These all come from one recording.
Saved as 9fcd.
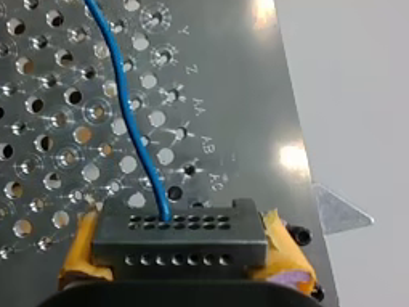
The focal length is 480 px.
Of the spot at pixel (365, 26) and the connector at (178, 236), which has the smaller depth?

the connector at (178, 236)

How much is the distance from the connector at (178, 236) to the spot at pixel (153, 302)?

about 3.1 centimetres

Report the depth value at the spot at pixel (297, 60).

about 27.0 centimetres

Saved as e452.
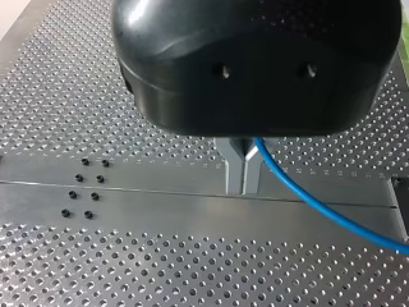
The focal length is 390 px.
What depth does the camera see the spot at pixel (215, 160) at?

about 58.4 centimetres

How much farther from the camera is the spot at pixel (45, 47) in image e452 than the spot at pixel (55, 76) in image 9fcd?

53.6 centimetres

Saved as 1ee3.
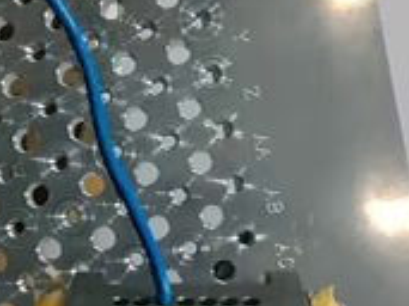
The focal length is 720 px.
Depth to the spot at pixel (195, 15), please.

about 26.2 centimetres

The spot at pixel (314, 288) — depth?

about 25.6 centimetres

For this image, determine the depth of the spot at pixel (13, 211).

about 25.4 centimetres

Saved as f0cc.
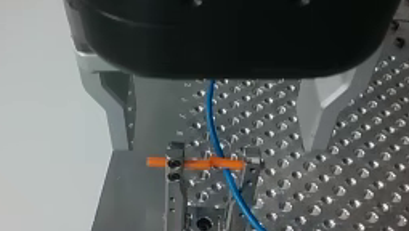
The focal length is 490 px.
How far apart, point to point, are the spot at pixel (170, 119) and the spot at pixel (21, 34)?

about 129.5 centimetres

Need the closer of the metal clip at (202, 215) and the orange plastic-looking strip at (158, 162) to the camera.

the orange plastic-looking strip

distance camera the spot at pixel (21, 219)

about 106.2 centimetres

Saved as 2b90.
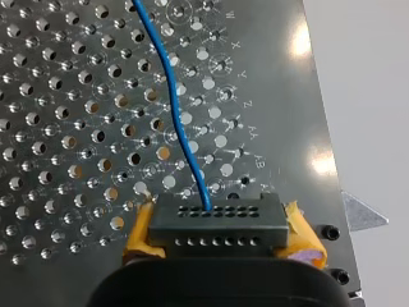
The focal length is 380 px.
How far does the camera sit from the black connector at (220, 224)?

about 10.9 centimetres

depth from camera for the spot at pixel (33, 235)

about 25.9 centimetres

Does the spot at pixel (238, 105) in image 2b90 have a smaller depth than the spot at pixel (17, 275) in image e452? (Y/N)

Y

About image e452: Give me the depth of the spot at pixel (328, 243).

about 48.9 centimetres

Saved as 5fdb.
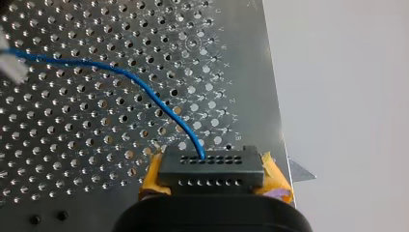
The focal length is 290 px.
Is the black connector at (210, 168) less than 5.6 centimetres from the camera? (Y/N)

N

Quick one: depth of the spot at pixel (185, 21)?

about 32.1 centimetres

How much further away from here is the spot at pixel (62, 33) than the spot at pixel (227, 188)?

about 21.1 centimetres

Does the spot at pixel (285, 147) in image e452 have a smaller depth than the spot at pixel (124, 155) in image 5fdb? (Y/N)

N

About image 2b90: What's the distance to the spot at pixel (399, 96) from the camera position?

about 26.9 centimetres

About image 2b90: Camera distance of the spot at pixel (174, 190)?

about 25.9 centimetres

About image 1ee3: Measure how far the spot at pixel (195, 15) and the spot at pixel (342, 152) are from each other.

about 7.2 centimetres

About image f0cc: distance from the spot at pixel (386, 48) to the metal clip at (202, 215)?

about 36.6 centimetres

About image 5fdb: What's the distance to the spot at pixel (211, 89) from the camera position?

about 32.1 centimetres

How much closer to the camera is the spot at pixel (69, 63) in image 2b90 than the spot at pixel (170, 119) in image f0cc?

14.4 centimetres

